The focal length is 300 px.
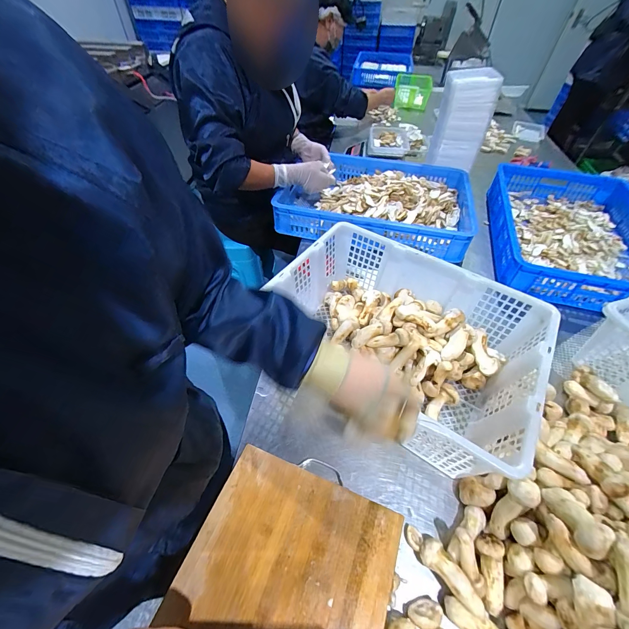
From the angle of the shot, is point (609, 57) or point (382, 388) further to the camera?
point (609, 57)

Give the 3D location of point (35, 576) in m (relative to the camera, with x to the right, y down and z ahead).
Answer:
(-0.141, 0.133, 0.152)

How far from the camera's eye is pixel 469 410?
23.24 inches

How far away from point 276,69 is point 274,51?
0.071m

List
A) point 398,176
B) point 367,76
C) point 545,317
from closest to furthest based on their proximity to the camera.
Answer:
point 545,317
point 398,176
point 367,76

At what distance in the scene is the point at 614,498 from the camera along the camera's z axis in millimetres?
438

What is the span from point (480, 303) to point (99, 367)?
65.6 centimetres

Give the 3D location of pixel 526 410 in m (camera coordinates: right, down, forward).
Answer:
(0.305, 0.137, 0.429)

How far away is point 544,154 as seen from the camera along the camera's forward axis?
1276 millimetres

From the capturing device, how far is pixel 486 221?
1005 mm

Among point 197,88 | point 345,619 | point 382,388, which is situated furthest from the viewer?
point 197,88

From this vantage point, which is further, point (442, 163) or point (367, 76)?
point (367, 76)

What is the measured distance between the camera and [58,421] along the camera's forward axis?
15.0 centimetres

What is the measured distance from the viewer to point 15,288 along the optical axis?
136 mm

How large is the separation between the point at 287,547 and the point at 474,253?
0.936 m

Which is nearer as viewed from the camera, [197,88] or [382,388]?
[382,388]

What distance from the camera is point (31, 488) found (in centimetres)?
14.5

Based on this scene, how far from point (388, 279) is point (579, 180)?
83.1cm

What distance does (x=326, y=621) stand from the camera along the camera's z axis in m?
0.387

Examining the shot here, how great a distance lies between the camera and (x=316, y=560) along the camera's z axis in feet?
1.404

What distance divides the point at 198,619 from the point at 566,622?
0.445 m

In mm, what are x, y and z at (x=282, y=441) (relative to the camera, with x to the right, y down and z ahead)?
(-58, 234, 553)

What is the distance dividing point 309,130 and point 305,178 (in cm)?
91.7
